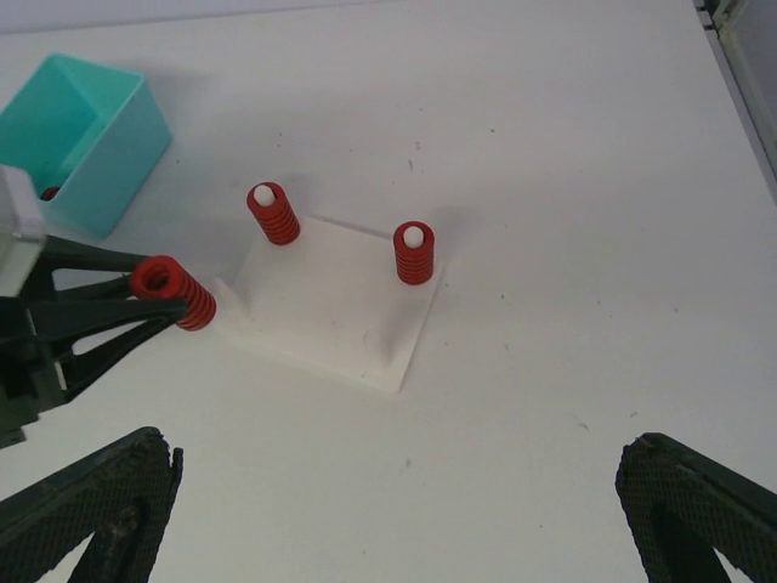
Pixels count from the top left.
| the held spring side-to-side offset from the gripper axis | left: 125 mm |
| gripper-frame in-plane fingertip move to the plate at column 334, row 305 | left: 47 mm / down: 112 mm |
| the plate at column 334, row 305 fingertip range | 303 mm |
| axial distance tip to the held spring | 173 mm |
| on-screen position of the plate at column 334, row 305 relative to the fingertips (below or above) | above |
